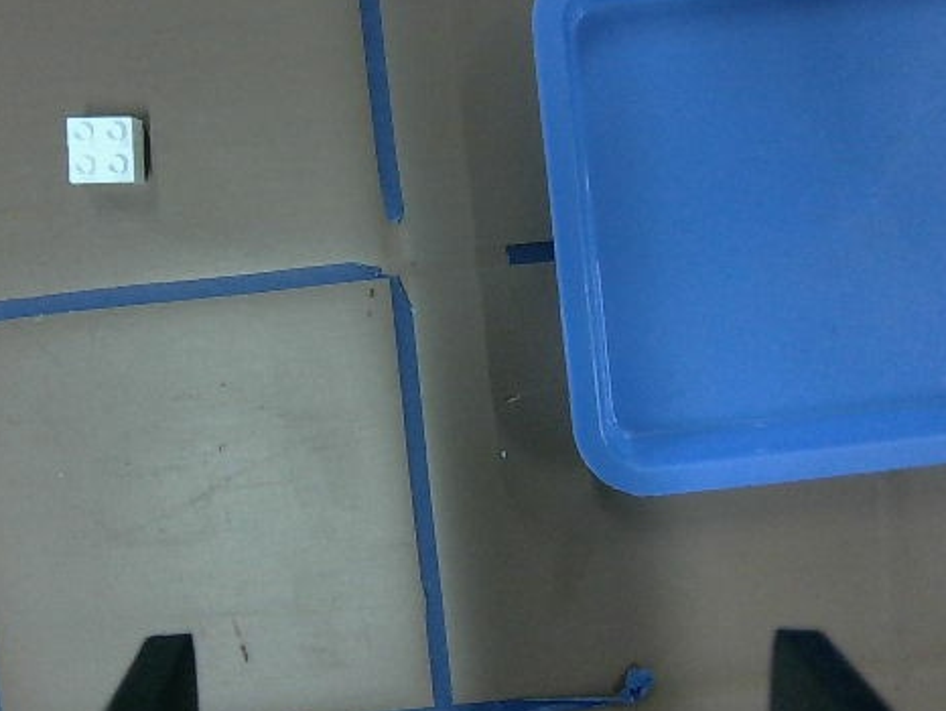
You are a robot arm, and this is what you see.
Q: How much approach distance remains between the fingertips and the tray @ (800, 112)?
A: 0.325 metres
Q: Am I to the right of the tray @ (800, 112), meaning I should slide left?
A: No
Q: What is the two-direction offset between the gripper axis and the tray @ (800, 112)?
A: Right by 0.181 metres, up by 0.120 metres
